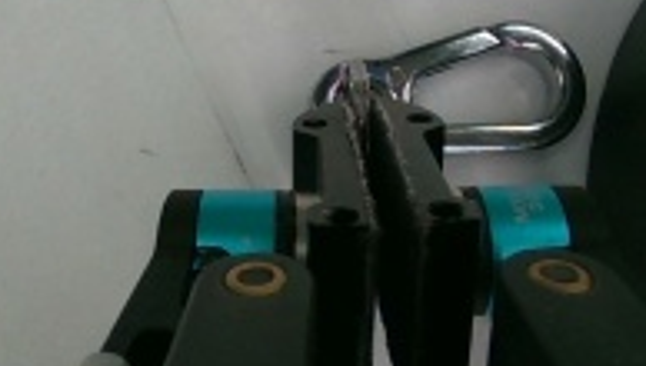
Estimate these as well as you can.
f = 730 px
How far off is the spot at pixel (81, 31) from whoever took this picture?
=> ~124 millimeters
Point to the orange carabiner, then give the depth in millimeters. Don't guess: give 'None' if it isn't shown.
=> None
Locate a silver carabiner and estimate the distance from the camera (millimeters). Don't guess: give 'None' if it isn't shown.
=> (487, 84), 130 millimeters
how much further is the spot at pixel (308, 14) than the spot at pixel (437, 231) from the cam
=> ~51 millimeters
